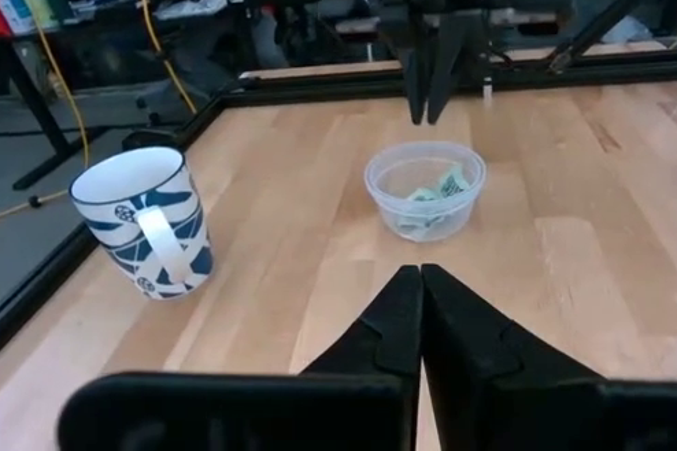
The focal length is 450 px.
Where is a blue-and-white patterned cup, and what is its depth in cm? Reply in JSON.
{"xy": [130, 209], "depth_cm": 31.1}
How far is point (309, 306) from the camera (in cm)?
34.9
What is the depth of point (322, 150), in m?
0.56
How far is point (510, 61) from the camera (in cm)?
67.6
